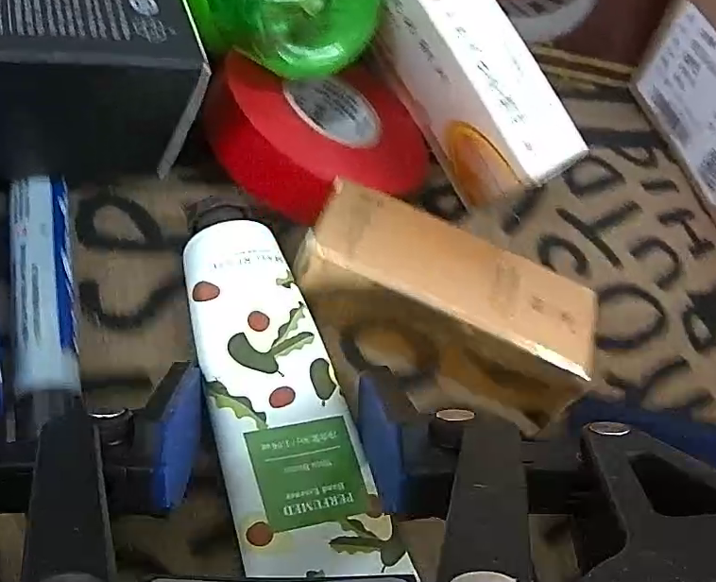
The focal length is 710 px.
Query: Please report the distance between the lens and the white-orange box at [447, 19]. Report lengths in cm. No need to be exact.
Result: Looking through the camera, the white-orange box at [447, 19] is about 18 cm away.
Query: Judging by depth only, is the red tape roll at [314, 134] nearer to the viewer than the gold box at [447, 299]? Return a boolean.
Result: false
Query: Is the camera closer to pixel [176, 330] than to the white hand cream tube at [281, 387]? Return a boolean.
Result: false
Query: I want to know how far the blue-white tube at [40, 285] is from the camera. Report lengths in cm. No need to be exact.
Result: The z-distance from the camera to the blue-white tube at [40, 285] is 15 cm.
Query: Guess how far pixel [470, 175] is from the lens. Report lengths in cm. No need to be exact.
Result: From the lens, pixel [470, 175] is about 21 cm away.
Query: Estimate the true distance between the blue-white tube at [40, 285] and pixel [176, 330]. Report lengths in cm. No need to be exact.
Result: The actual distance between the blue-white tube at [40, 285] and pixel [176, 330] is close to 4 cm.
